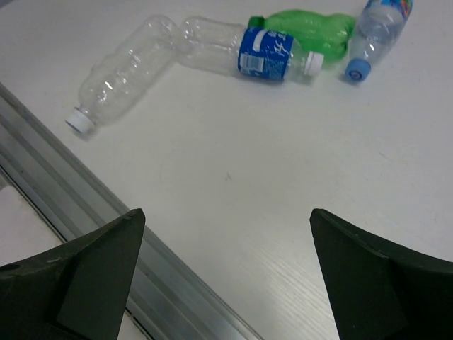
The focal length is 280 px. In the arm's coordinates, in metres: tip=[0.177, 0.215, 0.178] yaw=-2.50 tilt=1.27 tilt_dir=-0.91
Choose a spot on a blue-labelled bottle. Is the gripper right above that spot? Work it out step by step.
Blue-labelled bottle: at (379, 26)
Where the gripper would land: (238, 259)
Offset right in the picture ≈ 0.211 m
Offset up in the picture ≈ 0.312 m
Picture right, in the arm's axes = (cos(yaw), sin(yaw)) = (cos(-2.50), sin(-2.50)) = (-0.801, -0.598)
Picture up, in the arm's axes = (-sin(yaw), cos(yaw)) = (0.598, -0.801)
Move = offset right · picture right + offset up · picture up = 0.211 · (-0.801, -0.598) + 0.312 · (0.598, -0.801) = (0.018, -0.376) m
New position = tip + move = (0.177, 0.215) + (0.018, -0.376) = (0.195, -0.161) m
Distance to move = √(0.018² + (-0.376)²) = 0.376 m
Lined up (within 0.02 m)? 0.376 ≥ 0.02, so no
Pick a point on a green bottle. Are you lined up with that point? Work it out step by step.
Green bottle: at (324, 35)
Where the gripper would land: (238, 259)
Offset right in the picture ≈ 0.132 m
Offset up in the picture ≈ 0.306 m
Picture right, in the arm's axes = (cos(yaw), sin(yaw)) = (cos(-2.50), sin(-2.50)) = (-0.801, -0.598)
Picture up, in the arm's axes = (-sin(yaw), cos(yaw)) = (0.598, -0.801)
Move = offset right · picture right + offset up · picture up = 0.132 · (-0.801, -0.598) + 0.306 · (0.598, -0.801) = (0.077, -0.324) m
New position = tip + move = (0.177, 0.215) + (0.077, -0.324) = (0.254, -0.109) m
Distance to move = √(0.077² + (-0.324)²) = 0.333 m
Lined up (within 0.02 m)? 0.333 ≥ 0.02, so no
